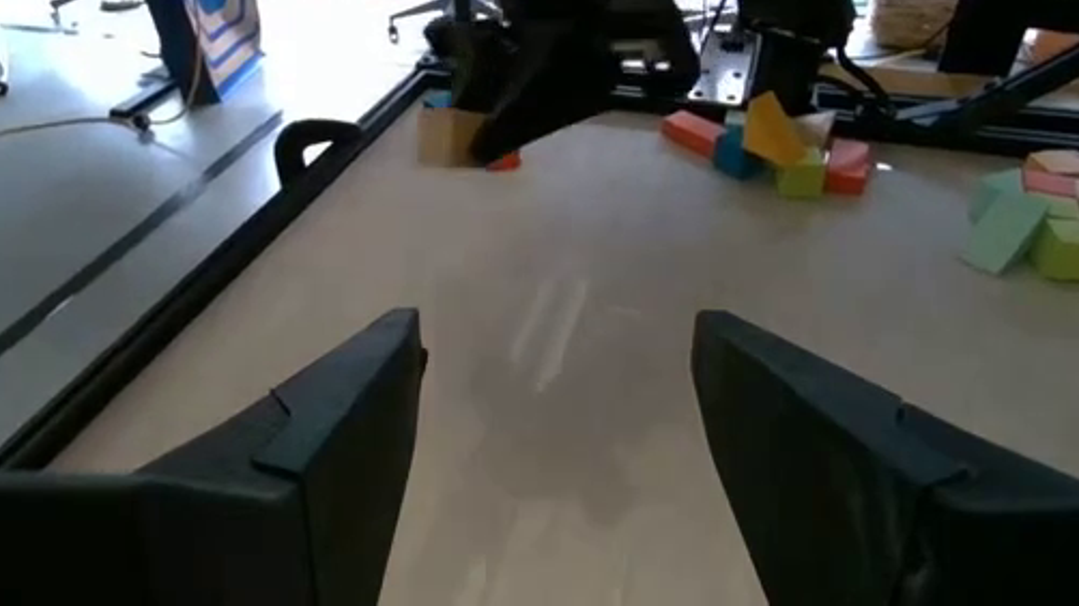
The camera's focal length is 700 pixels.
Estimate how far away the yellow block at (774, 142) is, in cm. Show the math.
Physical span ≈ 5.9 cm
Endpoints: (748, 107), (792, 165)
Apparent span = √((792 − 748)² + (165 − 107)²) = 73 px
Depth = focal length × physical span ÷ apparent span = 700 × 5.9 ÷ 73 = 56.6 cm
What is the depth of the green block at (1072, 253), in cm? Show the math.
Physical span ≈ 3.8 cm
Endpoints: (1071, 279), (1075, 221)
Apparent span = √((1075 − 1071)² + (279 − 221)²) = 58 px
Depth = focal length × physical span ÷ apparent span = 700 × 3.8 ÷ 58 = 45.9 cm
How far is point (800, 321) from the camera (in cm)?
44.6
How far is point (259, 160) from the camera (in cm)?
253.2
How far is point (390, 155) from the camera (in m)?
0.652
